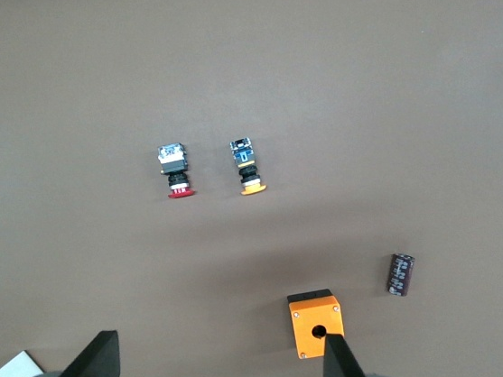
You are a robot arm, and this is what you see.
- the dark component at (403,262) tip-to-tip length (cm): 6.4
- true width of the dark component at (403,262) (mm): 32
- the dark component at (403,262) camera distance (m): 0.540
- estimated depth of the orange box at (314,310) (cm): 51.5
